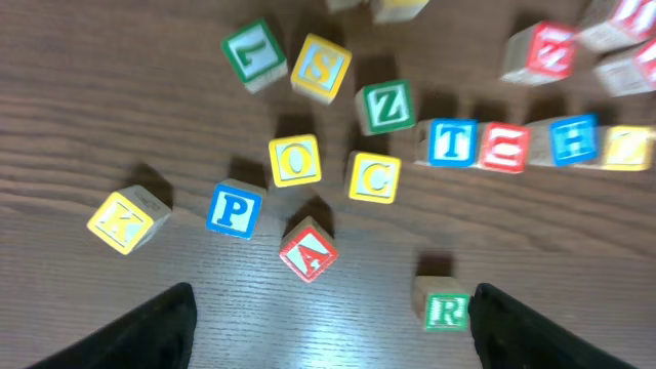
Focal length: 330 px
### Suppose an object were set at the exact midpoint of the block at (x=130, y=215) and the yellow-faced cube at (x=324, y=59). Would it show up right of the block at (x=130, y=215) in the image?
yes

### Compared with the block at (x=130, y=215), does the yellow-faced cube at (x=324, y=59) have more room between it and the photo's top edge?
no

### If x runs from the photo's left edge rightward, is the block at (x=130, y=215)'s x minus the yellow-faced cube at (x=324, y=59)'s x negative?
yes

